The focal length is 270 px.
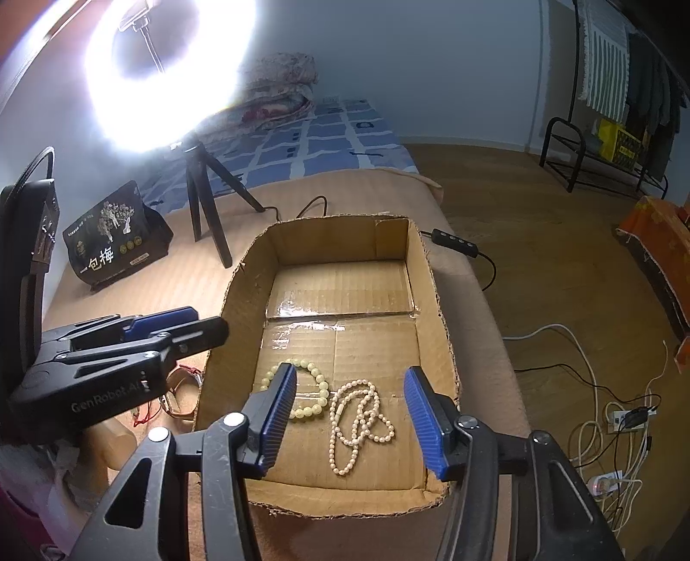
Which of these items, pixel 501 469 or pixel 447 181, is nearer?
pixel 501 469

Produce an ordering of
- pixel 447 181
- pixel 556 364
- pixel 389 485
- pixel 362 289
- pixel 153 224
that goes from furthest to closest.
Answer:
1. pixel 447 181
2. pixel 556 364
3. pixel 153 224
4. pixel 362 289
5. pixel 389 485

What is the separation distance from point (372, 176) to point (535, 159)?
163.7cm

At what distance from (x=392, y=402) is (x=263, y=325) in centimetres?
15.2

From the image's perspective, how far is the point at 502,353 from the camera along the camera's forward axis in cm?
23.7

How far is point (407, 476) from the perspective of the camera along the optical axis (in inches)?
6.64

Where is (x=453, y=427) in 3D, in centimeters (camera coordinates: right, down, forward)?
(3.5, 4.2, 7.5)

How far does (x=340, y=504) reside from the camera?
0.438 ft

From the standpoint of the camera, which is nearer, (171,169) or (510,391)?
(510,391)

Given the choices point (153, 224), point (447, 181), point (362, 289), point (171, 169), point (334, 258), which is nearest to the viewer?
point (362, 289)

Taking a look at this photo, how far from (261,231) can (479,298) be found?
0.33m

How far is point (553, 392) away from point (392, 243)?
566 millimetres

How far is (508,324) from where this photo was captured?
0.61 meters

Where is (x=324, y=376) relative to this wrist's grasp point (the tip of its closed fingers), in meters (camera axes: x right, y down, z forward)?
(-0.021, 0.033, 0.101)

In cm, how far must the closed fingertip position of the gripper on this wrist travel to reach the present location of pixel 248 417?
6.1

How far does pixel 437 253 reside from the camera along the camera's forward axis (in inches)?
13.12

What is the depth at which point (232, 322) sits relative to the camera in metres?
0.22

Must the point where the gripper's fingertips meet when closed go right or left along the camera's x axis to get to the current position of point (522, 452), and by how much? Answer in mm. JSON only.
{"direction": "right", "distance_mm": 57}

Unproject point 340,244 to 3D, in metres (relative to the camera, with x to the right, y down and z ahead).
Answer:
(-0.007, -0.063, 0.298)

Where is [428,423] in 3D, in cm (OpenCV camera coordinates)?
(2.8, 4.3, 8.1)

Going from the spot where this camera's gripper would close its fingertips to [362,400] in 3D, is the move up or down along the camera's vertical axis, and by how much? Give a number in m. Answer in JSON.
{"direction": "down", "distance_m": 0.047}

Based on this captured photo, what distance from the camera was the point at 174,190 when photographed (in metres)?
0.62

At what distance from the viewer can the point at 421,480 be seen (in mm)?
165

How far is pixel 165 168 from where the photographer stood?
0.85 metres

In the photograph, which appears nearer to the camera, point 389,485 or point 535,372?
point 389,485

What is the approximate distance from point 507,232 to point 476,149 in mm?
890

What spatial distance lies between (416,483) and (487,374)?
0.12 metres
